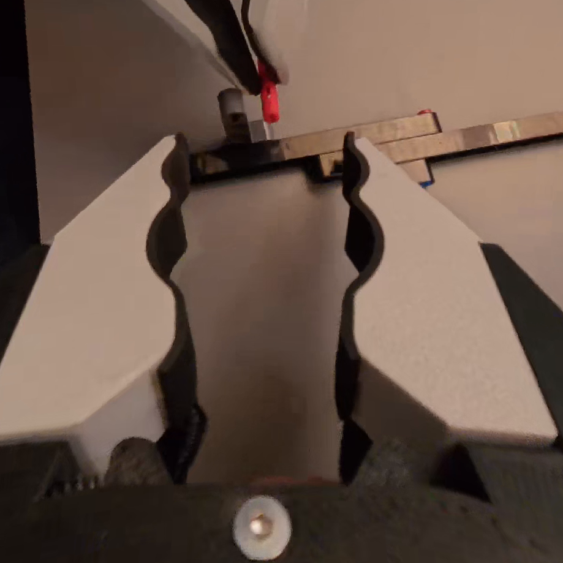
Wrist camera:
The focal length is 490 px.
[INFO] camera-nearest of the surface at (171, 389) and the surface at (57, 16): the surface at (171, 389)
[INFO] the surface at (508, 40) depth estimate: 17 cm
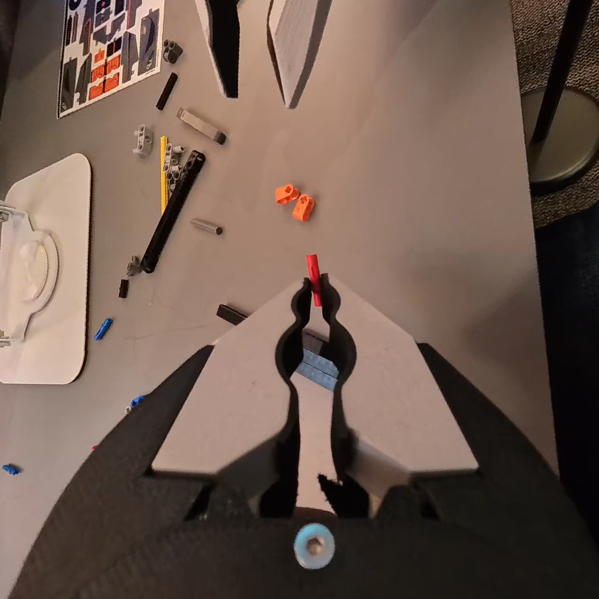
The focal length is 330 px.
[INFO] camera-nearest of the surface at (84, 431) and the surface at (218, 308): the surface at (218, 308)
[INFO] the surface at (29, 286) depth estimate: 35 cm
